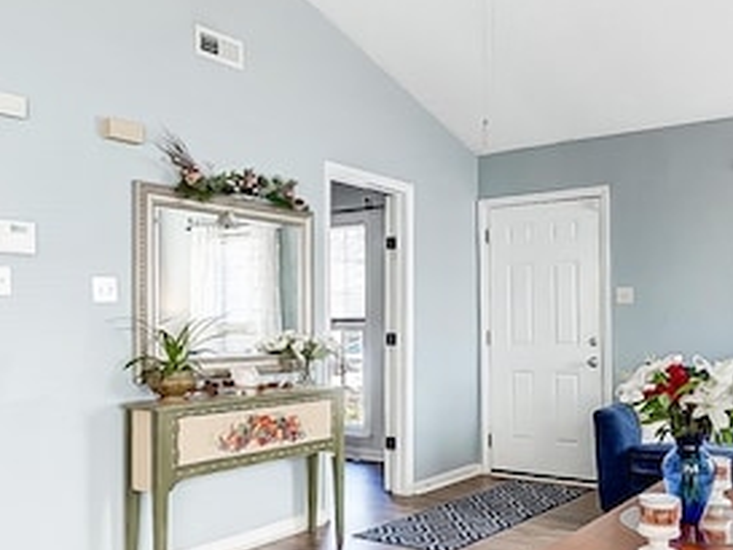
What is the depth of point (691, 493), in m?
2.354
